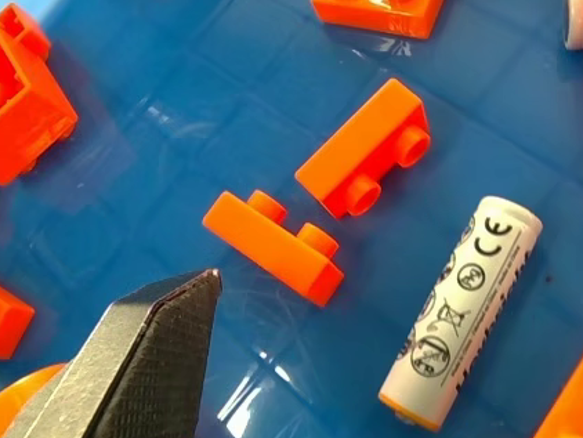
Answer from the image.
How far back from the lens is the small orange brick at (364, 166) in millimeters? 126 millimetres
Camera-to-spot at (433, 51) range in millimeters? 143 millimetres
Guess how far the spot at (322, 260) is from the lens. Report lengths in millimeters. 121 millimetres
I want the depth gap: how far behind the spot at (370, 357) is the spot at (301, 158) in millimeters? 23 millimetres
